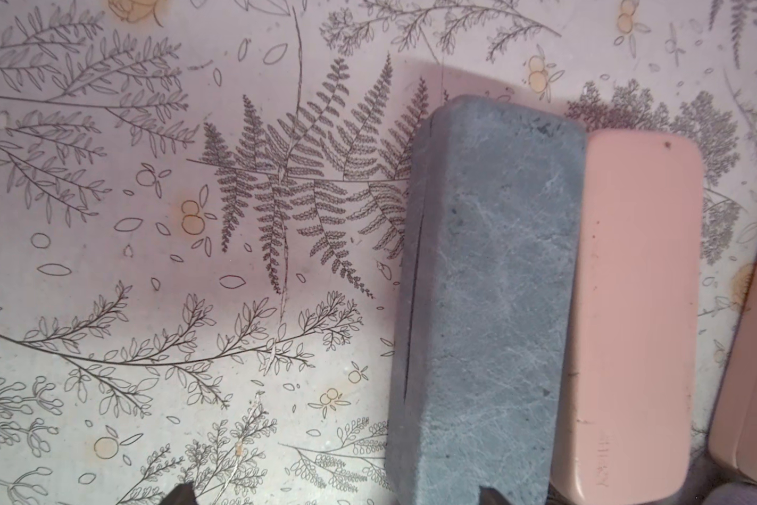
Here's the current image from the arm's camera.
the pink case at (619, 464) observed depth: 16.6 cm
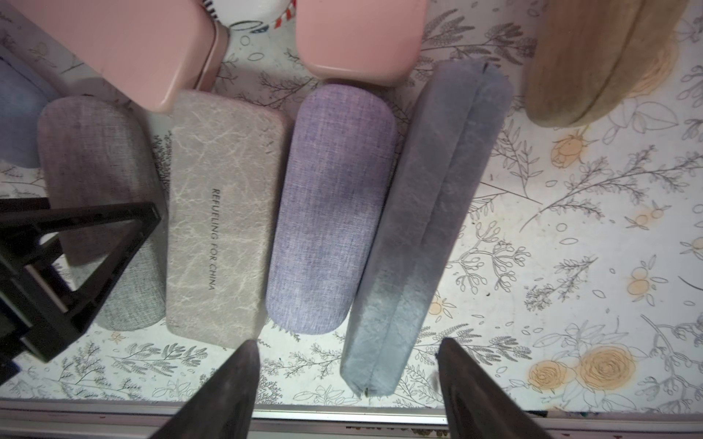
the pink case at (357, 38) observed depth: 13.9 cm
